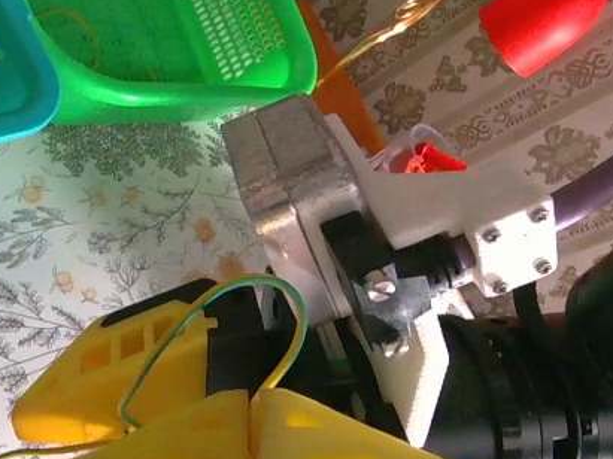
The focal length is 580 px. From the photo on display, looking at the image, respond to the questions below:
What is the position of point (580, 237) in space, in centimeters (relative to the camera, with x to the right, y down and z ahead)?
(30.2, 0.8, 67.6)

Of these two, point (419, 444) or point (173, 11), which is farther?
point (173, 11)

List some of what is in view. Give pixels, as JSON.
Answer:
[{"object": "thin yellow cable", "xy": [228, 286]}]

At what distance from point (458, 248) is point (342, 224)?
0.89 inches

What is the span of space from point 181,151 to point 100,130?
7.3 cm

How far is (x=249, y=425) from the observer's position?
82 mm

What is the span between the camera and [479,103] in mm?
687

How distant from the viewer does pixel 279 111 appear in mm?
133

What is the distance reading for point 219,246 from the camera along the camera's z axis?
18.29 inches

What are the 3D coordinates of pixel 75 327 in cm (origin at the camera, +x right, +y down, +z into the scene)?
(-14.5, 6.1, 35.3)

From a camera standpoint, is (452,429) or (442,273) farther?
(452,429)

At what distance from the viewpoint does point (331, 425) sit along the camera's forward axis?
0.080 meters

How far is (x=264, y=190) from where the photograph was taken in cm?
11.3

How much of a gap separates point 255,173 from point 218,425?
2.11 inches

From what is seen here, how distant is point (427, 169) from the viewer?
608mm

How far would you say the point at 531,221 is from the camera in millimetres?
109

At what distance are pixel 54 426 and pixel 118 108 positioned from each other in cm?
26.3
